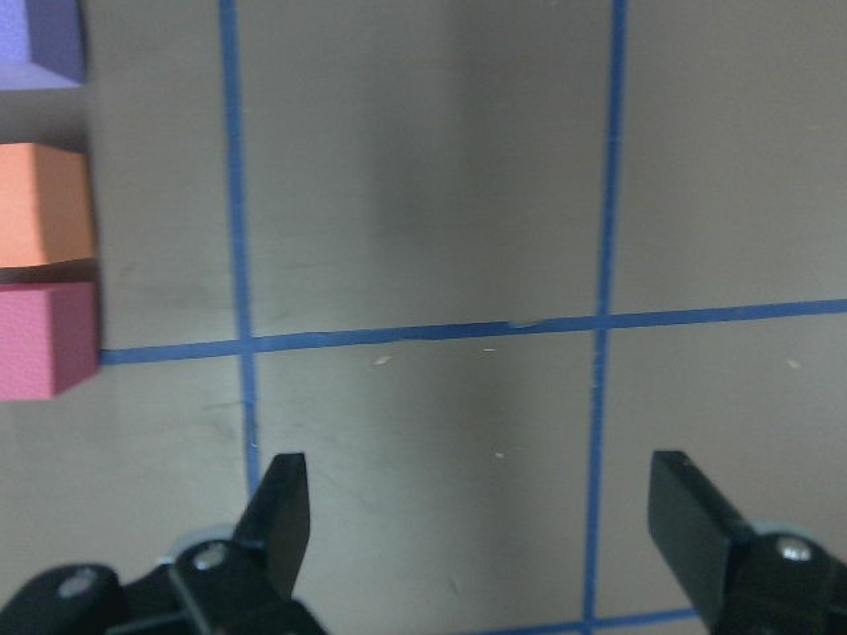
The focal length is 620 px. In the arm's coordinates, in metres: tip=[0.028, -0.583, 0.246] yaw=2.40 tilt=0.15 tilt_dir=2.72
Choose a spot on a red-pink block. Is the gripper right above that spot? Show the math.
Red-pink block: pixel (48, 320)
Where the gripper would land: (404, 314)
Gap right in the image: about -0.193 m
Gap up in the image: about 0.013 m
Image right, in the arm's axes = (cos(yaw), sin(yaw)) = (cos(2.40), sin(2.40)) = (-0.737, 0.675)
Image up, in the arm's axes = (-sin(yaw), cos(yaw)) = (-0.675, -0.737)
Move = gap right * image right + gap up * image up = -0.193 * (-0.737, 0.675) + 0.013 * (-0.675, -0.737) = (0.133, -0.140) m
Goal = tip + move = (0.028, -0.583) + (0.133, -0.140) = (0.161, -0.723) m
Distance to move = sqrt(0.133^2 + (-0.140)^2) = 0.193 m
Lined up (within 0.02 m)? 0.193 >= 0.02, so no
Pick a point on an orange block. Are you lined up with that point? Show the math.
Orange block: pixel (45, 195)
Where the gripper would land: (404, 314)
Gap right in the image: about -0.191 m
Gap up in the image: about 0.078 m
Image right, in the arm's axes = (cos(yaw), sin(yaw)) = (cos(2.40), sin(2.40)) = (-0.737, 0.675)
Image up, in the arm's axes = (-sin(yaw), cos(yaw)) = (-0.675, -0.737)
Move = gap right * image right + gap up * image up = -0.191 * (-0.737, 0.675) + 0.078 * (-0.675, -0.737) = (0.088, -0.186) m
Goal = tip + move = (0.028, -0.583) + (0.088, -0.186) = (0.116, -0.769) m
Distance to move = sqrt(0.088^2 + (-0.186)^2) = 0.206 m
Lined up (within 0.02 m)? 0.206 >= 0.02, so no
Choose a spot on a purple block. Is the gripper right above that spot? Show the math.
Purple block: pixel (40, 29)
Where the gripper would land: (404, 314)
Gap right in the image: about -0.181 m
Gap up in the image: about 0.158 m
Image right, in the arm's axes = (cos(yaw), sin(yaw)) = (cos(2.40), sin(2.40)) = (-0.737, 0.675)
Image up, in the arm's axes = (-sin(yaw), cos(yaw)) = (-0.675, -0.737)
Move = gap right * image right + gap up * image up = -0.181 * (-0.737, 0.675) + 0.158 * (-0.675, -0.737) = (0.027, -0.239) m
Goal = tip + move = (0.028, -0.583) + (0.027, -0.239) = (0.055, -0.822) m
Distance to move = sqrt(0.027^2 + (-0.239)^2) = 0.241 m
Lined up (within 0.02 m)? 0.241 >= 0.02, so no
